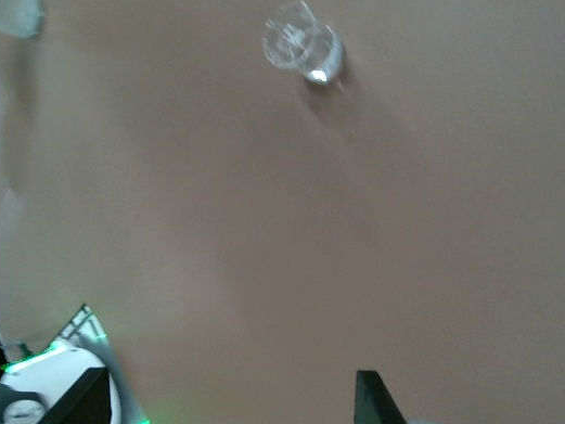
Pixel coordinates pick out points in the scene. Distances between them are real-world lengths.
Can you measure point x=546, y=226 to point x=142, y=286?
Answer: 434 millimetres
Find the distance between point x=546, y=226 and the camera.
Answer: 305 millimetres
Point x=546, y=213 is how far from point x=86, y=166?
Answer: 534 millimetres
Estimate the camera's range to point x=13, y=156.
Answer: 667 millimetres
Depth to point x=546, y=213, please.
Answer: 305 millimetres
